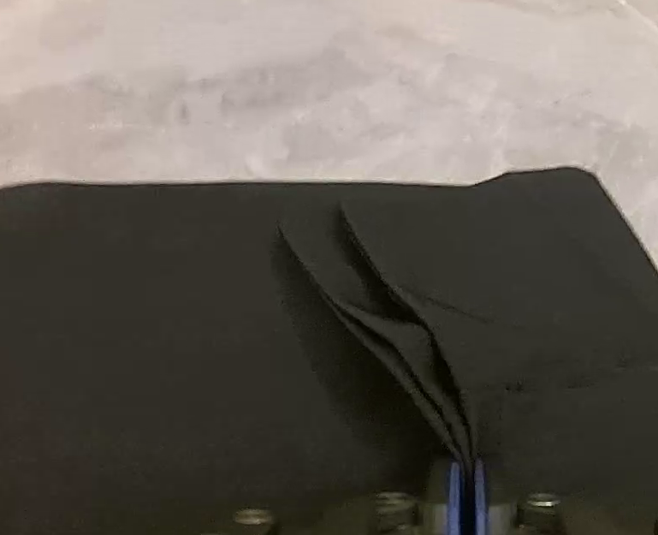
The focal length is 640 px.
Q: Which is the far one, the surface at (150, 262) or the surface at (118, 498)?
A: That would be the surface at (150, 262).
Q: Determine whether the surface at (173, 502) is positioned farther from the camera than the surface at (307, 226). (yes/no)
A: no
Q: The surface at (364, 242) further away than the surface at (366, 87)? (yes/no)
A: no
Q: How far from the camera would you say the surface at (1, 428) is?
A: The surface at (1, 428) sits about 0.176 meters away.
